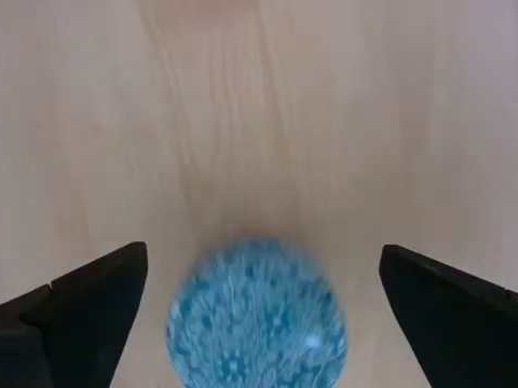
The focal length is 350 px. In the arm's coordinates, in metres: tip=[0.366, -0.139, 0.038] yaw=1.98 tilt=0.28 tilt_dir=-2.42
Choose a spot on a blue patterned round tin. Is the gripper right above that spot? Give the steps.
Blue patterned round tin: pixel (257, 316)
Where the gripper would land: (262, 245)
Gap right in the picture: about -0.002 m
Gap up in the picture: about -0.021 m
Picture right, in the arm's axes = (cos(yaw), sin(yaw)) = (cos(1.98), sin(1.98)) = (-0.398, 0.917)
Picture up, in the arm's axes = (-sin(yaw), cos(yaw)) = (-0.917, -0.398)
Move = gap right * picture right + gap up * picture up = -0.002 * (-0.398, 0.917) + (-0.021) * (-0.917, -0.398) = (0.020, 0.007) m
Target = tip + move = (0.366, -0.139) + (0.020, 0.007) = (0.386, -0.132) m
Distance to move = sqrt(0.020^2 + 0.007^2) = 0.021 m
Lined up (within 0.02 m)? 0.021 >= 0.02, so no
